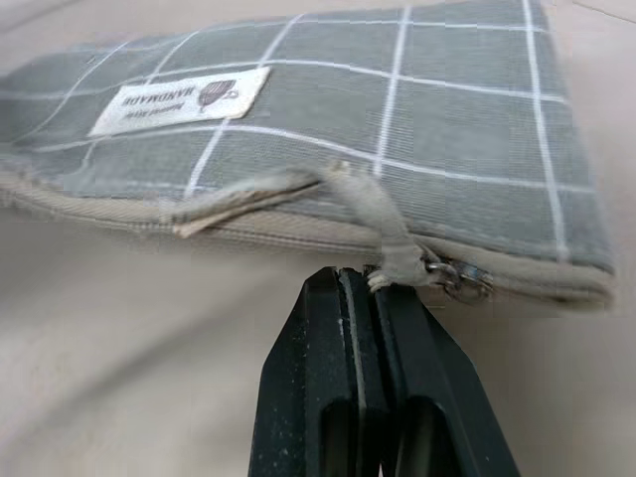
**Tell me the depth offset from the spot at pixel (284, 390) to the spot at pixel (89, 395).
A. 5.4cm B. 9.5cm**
A. 5.4cm

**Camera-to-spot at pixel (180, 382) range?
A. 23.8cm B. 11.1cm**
B. 11.1cm

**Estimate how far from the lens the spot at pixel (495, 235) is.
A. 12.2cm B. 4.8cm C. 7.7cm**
C. 7.7cm

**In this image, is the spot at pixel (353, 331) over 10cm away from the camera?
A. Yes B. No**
B. No

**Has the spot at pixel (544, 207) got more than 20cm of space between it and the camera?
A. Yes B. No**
B. No

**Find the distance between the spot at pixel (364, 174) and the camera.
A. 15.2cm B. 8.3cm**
B. 8.3cm

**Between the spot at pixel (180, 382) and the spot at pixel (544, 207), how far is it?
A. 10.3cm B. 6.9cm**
A. 10.3cm

